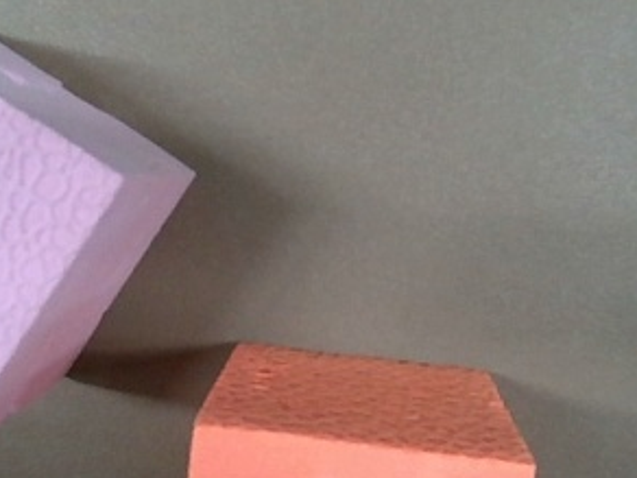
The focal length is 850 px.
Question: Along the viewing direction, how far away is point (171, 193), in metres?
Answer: 0.181 metres

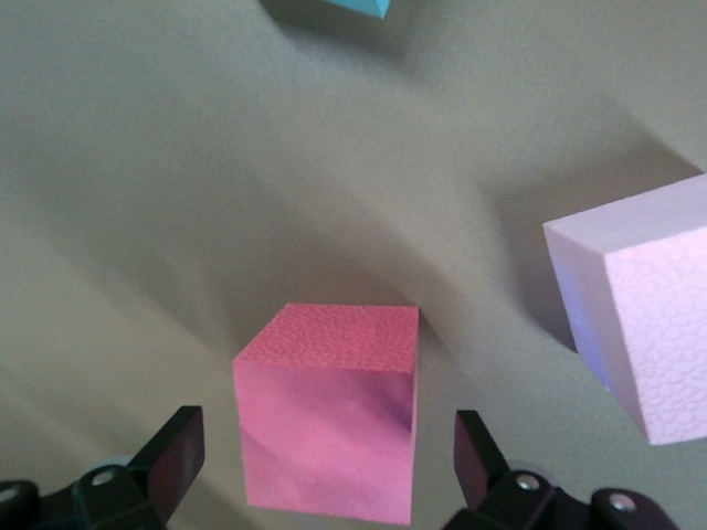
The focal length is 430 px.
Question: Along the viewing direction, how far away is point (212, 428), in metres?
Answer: 0.224 metres

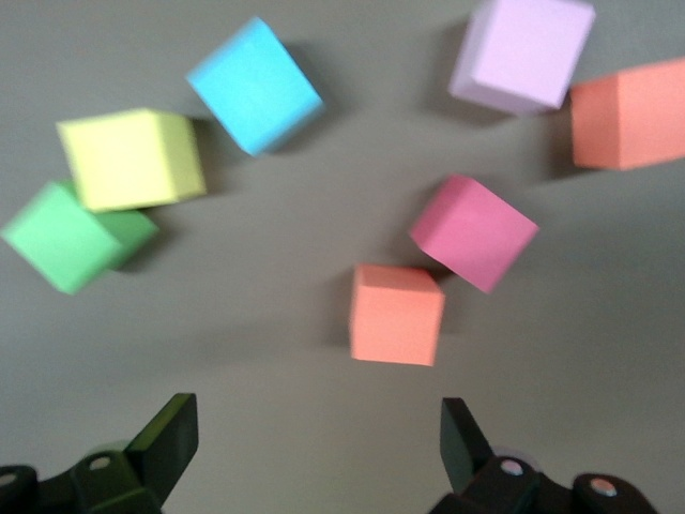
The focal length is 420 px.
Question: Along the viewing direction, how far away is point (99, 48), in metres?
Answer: 0.313 metres

